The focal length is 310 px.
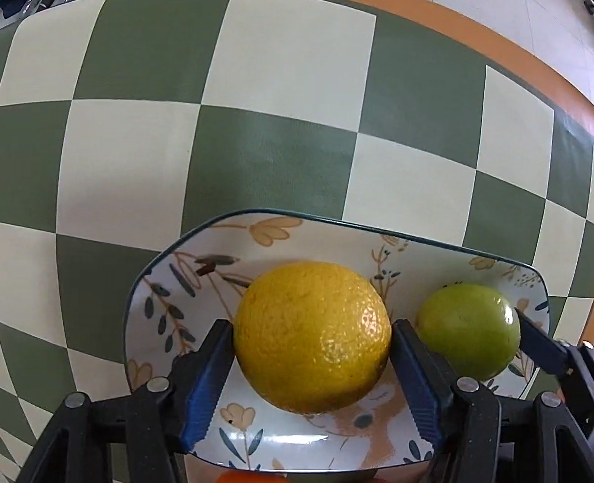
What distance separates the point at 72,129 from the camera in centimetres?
12.6

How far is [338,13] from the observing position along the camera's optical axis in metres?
0.132

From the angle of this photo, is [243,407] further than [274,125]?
Yes

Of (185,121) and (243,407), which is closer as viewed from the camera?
(185,121)

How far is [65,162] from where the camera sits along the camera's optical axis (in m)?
0.129

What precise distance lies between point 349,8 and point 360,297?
6.04 inches

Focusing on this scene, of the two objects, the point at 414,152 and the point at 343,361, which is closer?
the point at 343,361

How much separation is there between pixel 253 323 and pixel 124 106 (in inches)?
5.03

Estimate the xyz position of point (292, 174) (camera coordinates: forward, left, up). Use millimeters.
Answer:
(148, 3, 33)

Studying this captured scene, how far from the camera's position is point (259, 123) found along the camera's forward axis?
14.1cm

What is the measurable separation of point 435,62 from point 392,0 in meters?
0.049

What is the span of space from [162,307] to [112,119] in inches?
3.99

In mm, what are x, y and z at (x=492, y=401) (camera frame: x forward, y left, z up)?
(60, -51, -43)

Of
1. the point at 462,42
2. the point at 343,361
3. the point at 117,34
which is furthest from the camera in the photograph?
the point at 462,42

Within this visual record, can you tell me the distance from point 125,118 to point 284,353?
5.38 inches

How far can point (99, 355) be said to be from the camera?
0.153 metres

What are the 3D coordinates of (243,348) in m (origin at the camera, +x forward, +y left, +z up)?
(0.101, 0.019, -0.038)

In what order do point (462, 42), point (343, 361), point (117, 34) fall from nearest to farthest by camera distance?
point (343, 361) → point (117, 34) → point (462, 42)

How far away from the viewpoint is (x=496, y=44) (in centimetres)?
14.6

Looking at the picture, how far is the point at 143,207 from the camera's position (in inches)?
5.56

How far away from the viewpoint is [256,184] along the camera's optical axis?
0.147m

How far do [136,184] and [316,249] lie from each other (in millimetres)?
97

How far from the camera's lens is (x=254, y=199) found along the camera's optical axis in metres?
0.148
